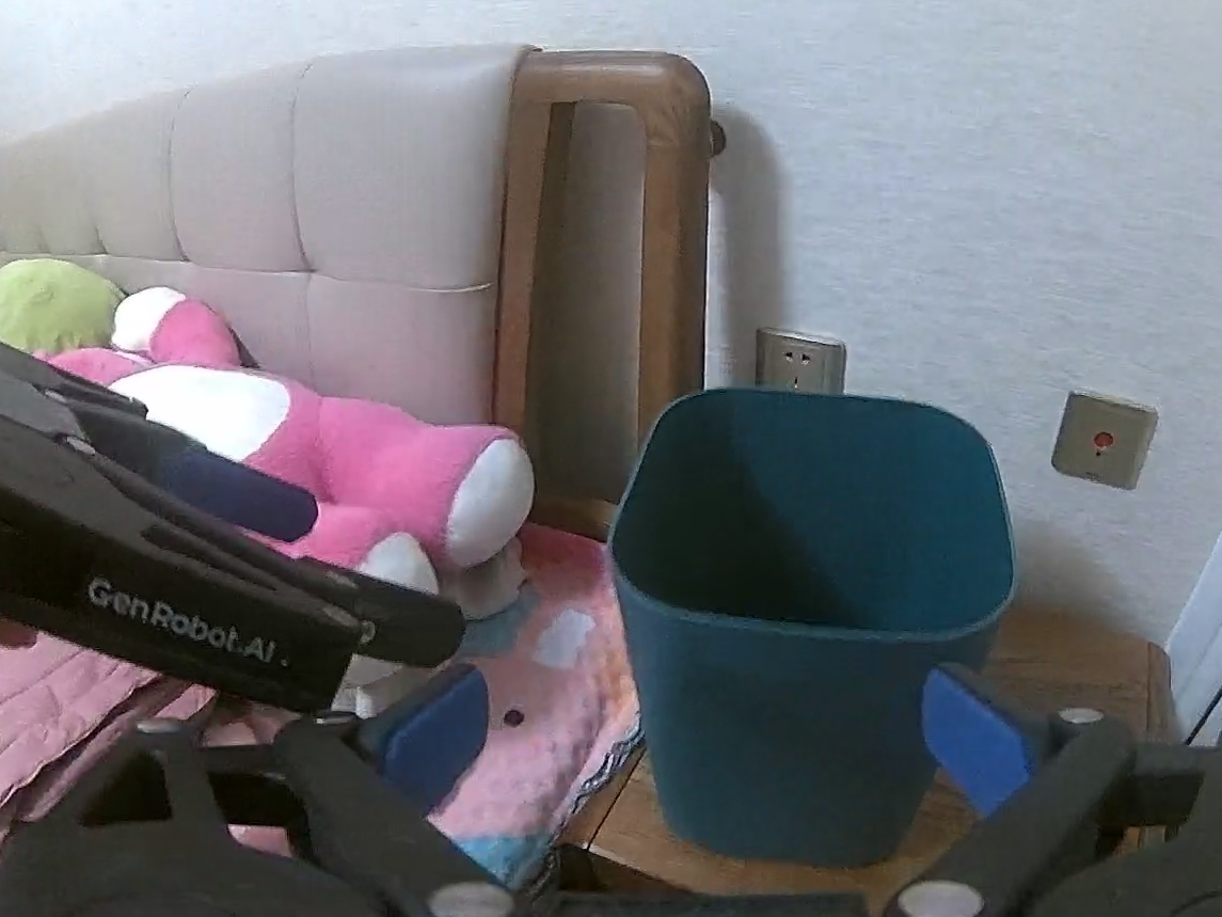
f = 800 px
The real width of the bin at pixel x=807, y=551 is roughly 18 cm.
In camera coordinates, the bin at pixel x=807, y=551 has a depth of 59 cm.
Of the green cushion at pixel x=35, y=304 and the pink plush at pixel x=415, y=497, the shallower in depth is the pink plush.
Straight-line distance, the green cushion at pixel x=35, y=304 to the pink plush at pixel x=415, y=497: 73 cm.
